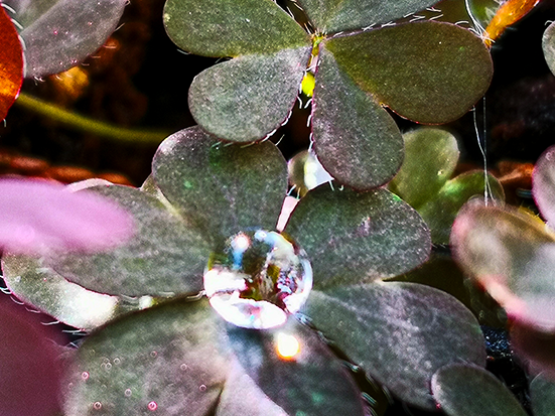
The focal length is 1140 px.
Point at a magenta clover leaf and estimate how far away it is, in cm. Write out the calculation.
Location: (223, 358)
Edges: (12, 288), (482, 345)
Size in the image = √((482 − 12)² + (345 − 288)²) = 473 px
Real size ≈ 1.4 cm
Distance = focal length × real size / size in the image = 1140 × 1.4 / 473 = 3.4 cm
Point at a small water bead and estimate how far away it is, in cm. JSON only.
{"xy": [257, 280], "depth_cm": 3.4}
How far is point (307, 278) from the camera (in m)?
0.04
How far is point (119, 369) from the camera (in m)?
0.03
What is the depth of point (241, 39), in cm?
3.7
